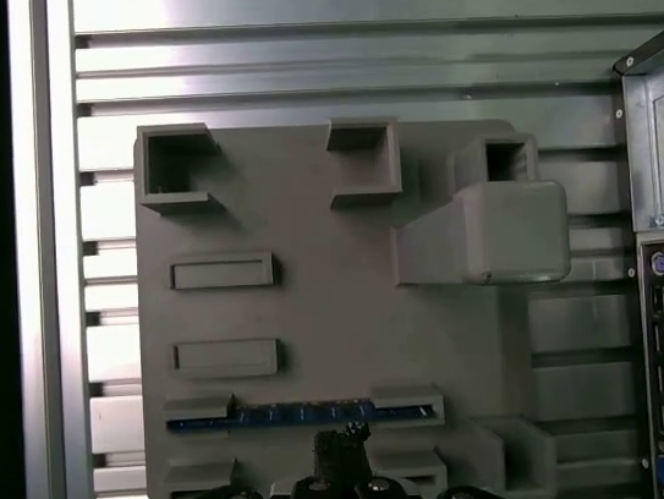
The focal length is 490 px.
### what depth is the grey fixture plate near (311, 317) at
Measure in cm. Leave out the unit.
26.5

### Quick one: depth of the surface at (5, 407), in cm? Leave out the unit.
97.1

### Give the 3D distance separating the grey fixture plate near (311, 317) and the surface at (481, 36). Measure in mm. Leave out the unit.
192

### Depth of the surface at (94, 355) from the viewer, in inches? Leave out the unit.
10.3

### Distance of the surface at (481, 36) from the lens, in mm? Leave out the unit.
290

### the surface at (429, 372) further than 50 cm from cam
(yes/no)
No.

